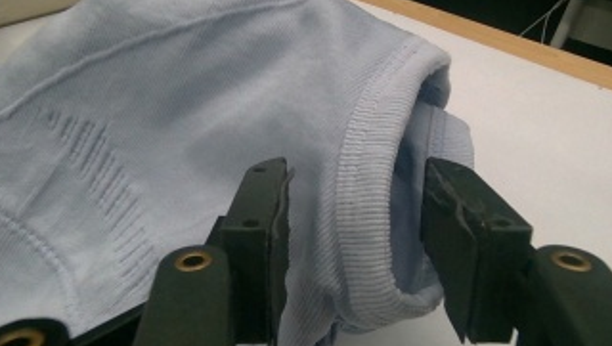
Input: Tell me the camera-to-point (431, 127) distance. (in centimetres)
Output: Approx. 12.4 centimeters.
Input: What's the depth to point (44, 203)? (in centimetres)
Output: Approx. 16.6 centimeters.
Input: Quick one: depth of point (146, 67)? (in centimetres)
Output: Approx. 15.2 centimeters.
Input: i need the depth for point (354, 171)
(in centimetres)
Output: Approx. 9.4 centimeters.
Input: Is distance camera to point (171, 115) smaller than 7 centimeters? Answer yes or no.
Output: No.
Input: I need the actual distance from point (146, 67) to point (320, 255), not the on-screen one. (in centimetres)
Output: Approx. 10.0 centimeters.
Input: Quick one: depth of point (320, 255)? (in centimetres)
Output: Approx. 9.7 centimeters.
